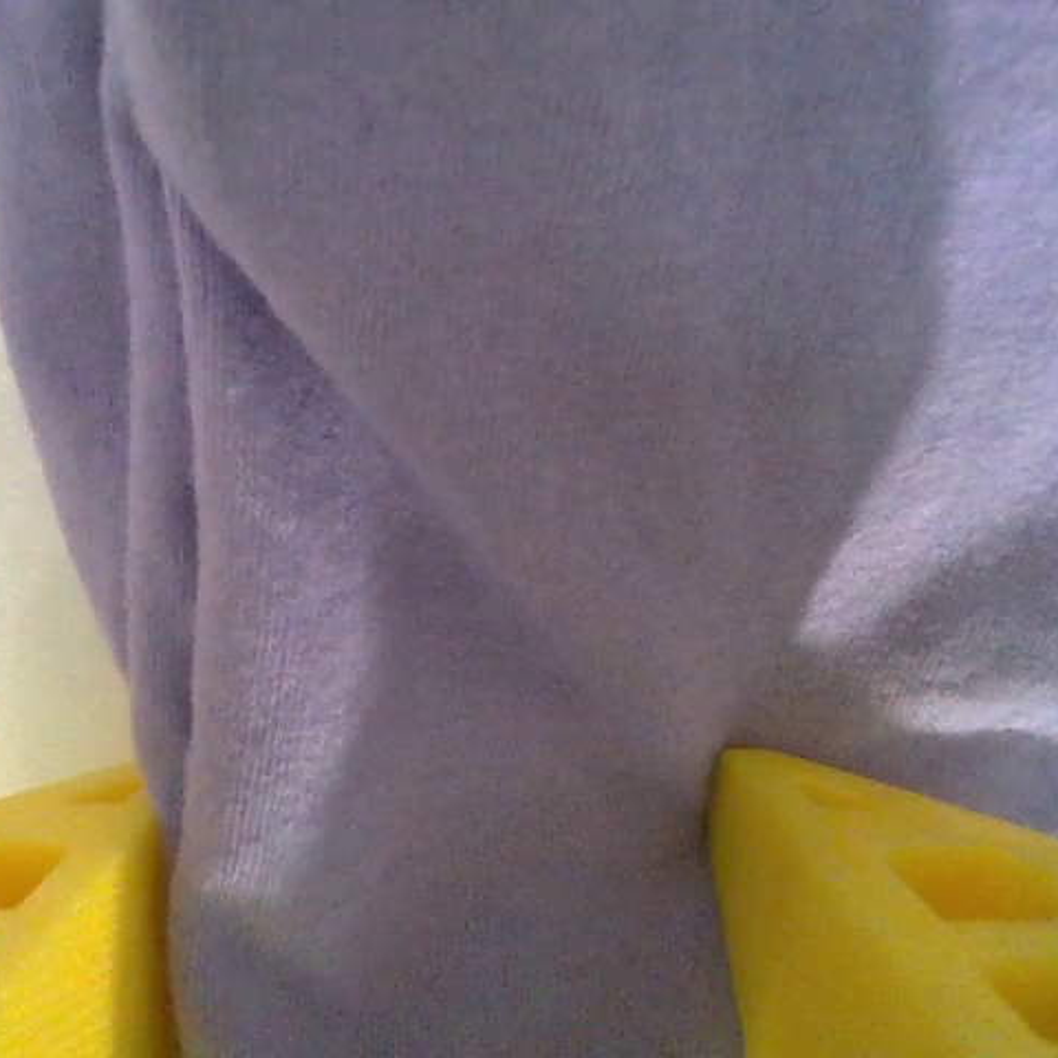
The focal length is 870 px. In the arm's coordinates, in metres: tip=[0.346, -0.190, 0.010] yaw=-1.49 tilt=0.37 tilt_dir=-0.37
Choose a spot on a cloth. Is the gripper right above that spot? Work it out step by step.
Cloth: pixel (560, 397)
Spot straight below the gripper: (470, 794)
Gap right in the picture ≈ 0.006 m
Gap up in the picture ≈ 0.044 m
Picture right, in the arm's axes = (cos(yaw), sin(yaw)) = (cos(-1.49), sin(-1.49)) = (0.081, -0.997)
Picture up, in the arm's axes = (-sin(yaw), cos(yaw)) = (0.997, 0.081)
Move = gap right · picture right + gap up · picture up = 0.006 · (0.081, -0.997) + 0.044 · (0.997, 0.081) = (0.044, -0.002) m
Target = tip + move = (0.346, -0.190) + (0.044, -0.002) = (0.390, -0.192) m
Distance to move = √(0.044² + (-0.002)²) = 0.044 m
Lined up (within 0.02 m)? 0.044 ≥ 0.02, so no
